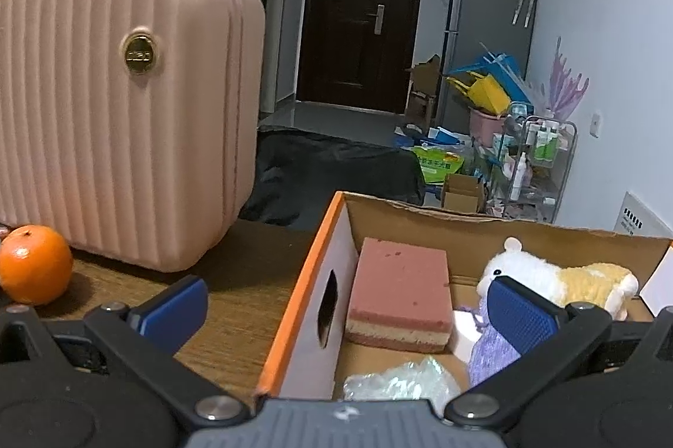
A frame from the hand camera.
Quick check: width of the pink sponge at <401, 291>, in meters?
approximately 0.070 meters

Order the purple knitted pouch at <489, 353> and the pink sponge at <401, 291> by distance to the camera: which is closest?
the purple knitted pouch

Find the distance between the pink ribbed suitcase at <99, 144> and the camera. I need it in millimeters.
approximately 281 millimeters

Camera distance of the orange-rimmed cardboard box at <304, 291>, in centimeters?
approximately 22.3 centimeters

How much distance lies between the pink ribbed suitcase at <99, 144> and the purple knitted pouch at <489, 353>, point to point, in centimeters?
approximately 30.2 centimeters

